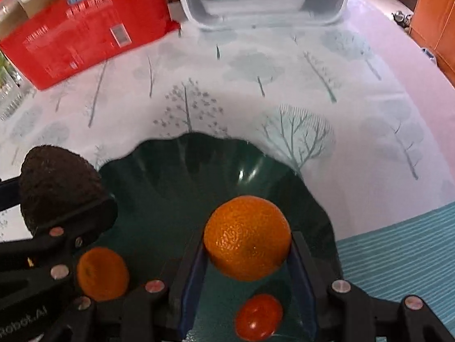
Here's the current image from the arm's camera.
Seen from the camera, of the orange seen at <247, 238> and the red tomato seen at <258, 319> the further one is the red tomato.
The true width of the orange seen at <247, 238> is 0.038 metres.
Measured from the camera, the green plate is 0.213 metres away.
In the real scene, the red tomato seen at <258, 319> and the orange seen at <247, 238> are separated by 0.078 metres, point to point.
